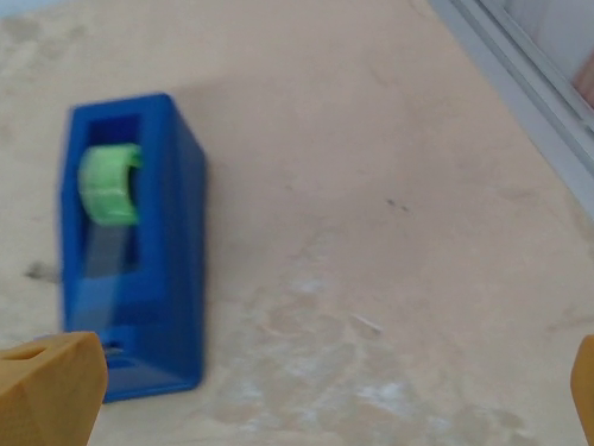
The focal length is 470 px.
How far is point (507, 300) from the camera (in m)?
0.258
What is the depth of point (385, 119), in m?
0.327
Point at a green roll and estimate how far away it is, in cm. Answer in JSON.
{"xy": [106, 167], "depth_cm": 22.4}
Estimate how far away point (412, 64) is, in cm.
35.1
